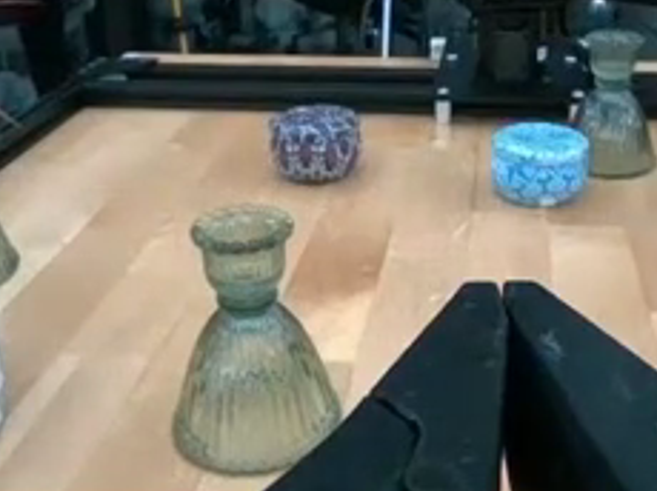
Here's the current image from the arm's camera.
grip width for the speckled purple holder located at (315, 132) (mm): 58
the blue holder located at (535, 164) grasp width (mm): 60
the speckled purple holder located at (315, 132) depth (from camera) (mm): 629
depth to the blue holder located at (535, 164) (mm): 588
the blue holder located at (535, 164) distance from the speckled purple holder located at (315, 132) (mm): 151
